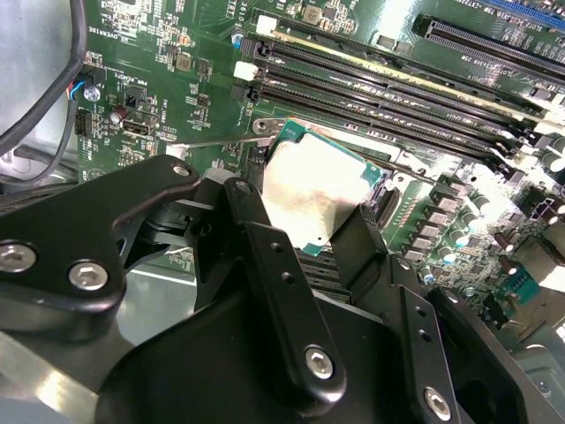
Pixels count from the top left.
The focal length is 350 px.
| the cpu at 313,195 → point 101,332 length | 0.10 metres |
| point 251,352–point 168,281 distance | 0.18 metres |
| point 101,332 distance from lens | 0.06 metres |
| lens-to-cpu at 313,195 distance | 0.15 metres |
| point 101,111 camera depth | 0.18 metres |
